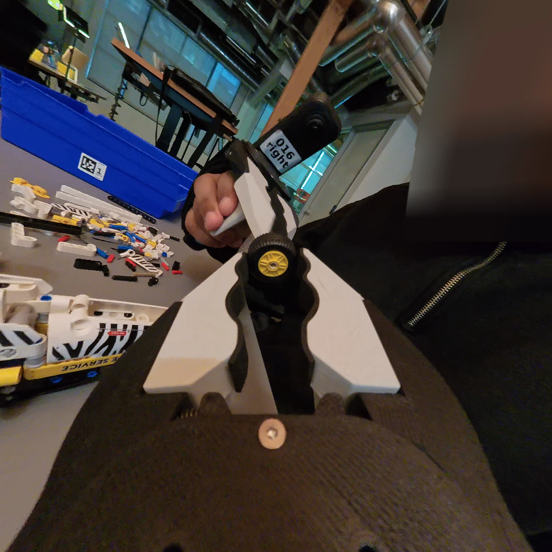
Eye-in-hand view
**closer one? the spot at (164, 352) / the spot at (498, 376)**
The spot at (164, 352).

**closer one? the spot at (102, 353) / the spot at (323, 193)**
The spot at (102, 353).

**closer one? the spot at (470, 399) / the spot at (340, 36)**
The spot at (470, 399).

**Camera distance of the spot at (187, 32)? (in mm)**
4642mm.

**Can you measure the spot at (323, 193) to the spot at (498, 376)? (in mm)**
4043mm.

